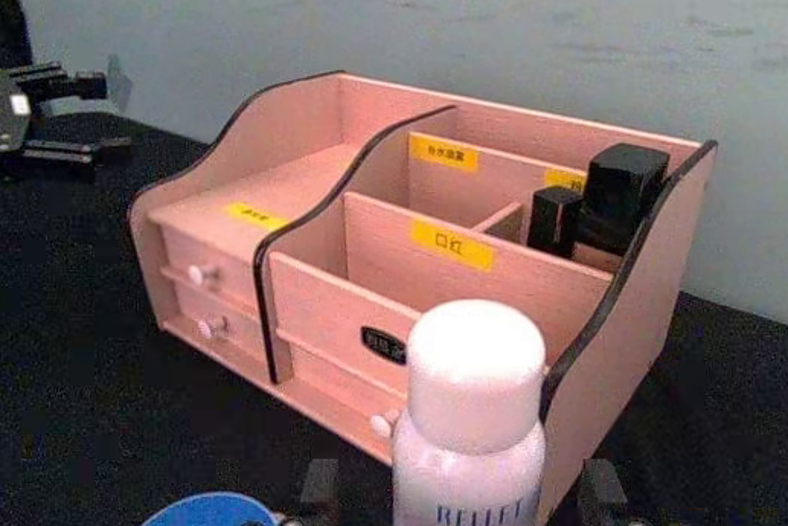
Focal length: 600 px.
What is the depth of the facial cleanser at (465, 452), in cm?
16.2
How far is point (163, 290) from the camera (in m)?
0.386
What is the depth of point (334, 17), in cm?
54.9
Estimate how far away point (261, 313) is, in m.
0.319
